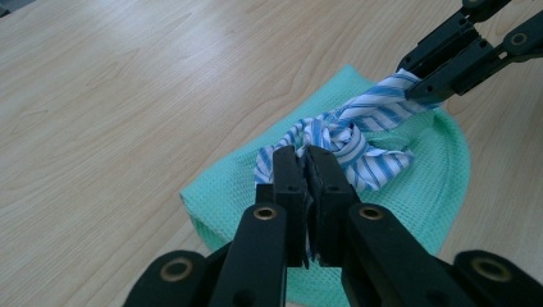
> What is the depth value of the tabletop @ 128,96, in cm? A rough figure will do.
About 24 centimeters
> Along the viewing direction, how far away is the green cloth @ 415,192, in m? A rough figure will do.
About 0.18 meters
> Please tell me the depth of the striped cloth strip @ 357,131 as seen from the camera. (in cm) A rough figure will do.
About 13 centimeters
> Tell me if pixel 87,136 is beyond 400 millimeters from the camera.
No
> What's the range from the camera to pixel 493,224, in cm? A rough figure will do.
About 17 centimeters
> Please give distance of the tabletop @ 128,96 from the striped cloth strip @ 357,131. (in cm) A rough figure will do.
About 20 centimeters
